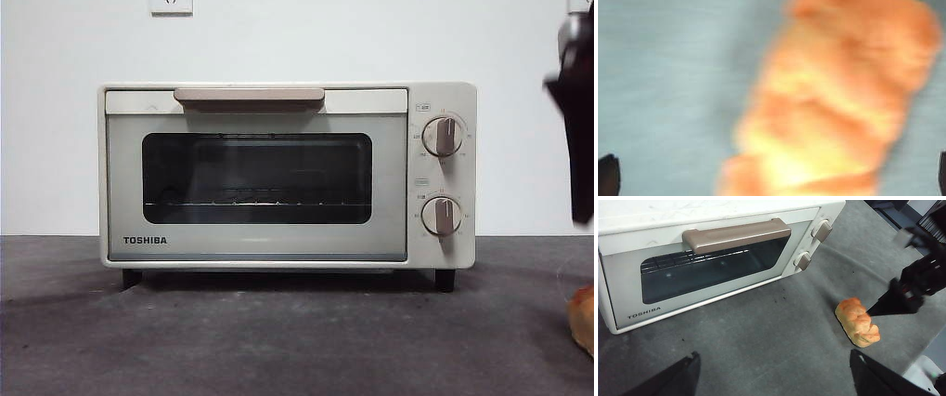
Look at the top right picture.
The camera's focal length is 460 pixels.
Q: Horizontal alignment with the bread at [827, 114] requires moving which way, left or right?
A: right
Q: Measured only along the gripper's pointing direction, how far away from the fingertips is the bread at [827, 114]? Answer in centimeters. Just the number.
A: 4
